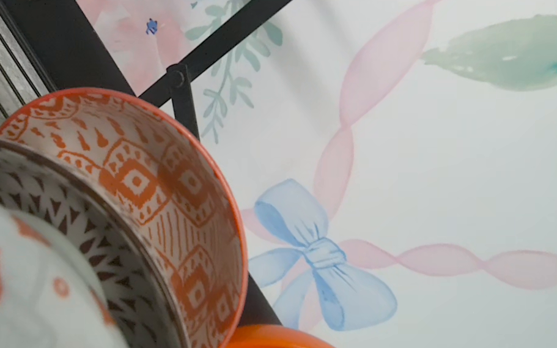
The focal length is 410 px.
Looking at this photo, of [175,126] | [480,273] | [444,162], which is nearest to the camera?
[175,126]

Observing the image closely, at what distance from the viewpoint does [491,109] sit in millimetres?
356

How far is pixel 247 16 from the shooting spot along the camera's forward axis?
0.681 feet

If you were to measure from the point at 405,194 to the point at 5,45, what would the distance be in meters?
0.320

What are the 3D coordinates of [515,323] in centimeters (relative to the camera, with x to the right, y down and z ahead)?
(16.8, 10.6, 40.4)

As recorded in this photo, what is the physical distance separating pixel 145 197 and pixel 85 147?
0.119 ft

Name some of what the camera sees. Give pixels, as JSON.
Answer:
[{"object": "brown-lattice bowl", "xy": [84, 218]}]

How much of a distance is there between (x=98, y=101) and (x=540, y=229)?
0.345 m

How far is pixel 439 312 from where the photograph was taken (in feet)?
1.337

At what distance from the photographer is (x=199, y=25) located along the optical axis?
0.343m

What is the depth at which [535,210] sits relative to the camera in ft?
1.234

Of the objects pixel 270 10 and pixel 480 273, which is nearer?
pixel 270 10

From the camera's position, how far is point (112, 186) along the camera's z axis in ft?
0.616

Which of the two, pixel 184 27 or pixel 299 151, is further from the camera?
pixel 299 151

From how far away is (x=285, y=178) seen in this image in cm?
38.0

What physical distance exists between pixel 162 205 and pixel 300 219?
0.214m

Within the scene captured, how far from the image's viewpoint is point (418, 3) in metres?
0.335

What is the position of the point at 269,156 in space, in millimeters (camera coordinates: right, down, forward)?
(-11, -14, 374)
